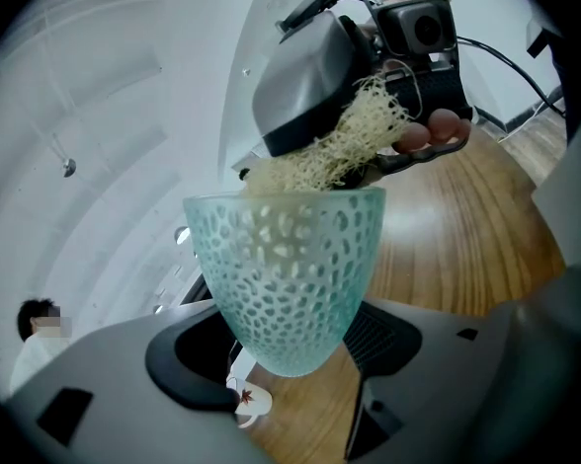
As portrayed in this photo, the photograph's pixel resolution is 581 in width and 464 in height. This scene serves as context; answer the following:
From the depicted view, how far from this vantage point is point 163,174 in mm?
2692

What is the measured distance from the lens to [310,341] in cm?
7.7

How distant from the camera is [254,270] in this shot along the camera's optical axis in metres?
0.057

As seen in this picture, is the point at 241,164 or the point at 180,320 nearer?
the point at 180,320

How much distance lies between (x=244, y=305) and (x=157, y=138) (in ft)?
12.453

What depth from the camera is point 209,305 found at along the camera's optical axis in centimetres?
8.6

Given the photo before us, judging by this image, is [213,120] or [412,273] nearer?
[412,273]

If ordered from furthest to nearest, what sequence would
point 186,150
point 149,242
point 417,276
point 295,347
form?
point 149,242
point 186,150
point 417,276
point 295,347

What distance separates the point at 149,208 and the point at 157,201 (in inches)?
10.33

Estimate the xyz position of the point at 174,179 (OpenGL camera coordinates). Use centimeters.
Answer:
(-295.4, 133.4, -306.7)

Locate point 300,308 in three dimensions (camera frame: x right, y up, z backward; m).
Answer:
(0.005, -0.035, -0.063)

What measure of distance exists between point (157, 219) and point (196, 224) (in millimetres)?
4535

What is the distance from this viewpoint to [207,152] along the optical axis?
7.266ft

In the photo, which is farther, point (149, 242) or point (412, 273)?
point (149, 242)

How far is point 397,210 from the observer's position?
0.322 meters

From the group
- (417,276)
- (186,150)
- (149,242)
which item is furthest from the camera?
(149,242)

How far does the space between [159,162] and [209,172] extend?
4.229 ft

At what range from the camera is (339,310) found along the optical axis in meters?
0.073

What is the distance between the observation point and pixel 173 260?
4097mm

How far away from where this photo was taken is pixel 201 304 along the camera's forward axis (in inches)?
3.33

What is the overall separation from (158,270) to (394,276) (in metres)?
5.518

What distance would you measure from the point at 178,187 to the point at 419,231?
4.592 metres

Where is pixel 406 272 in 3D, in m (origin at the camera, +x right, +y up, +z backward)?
(0.198, -0.071, -0.216)
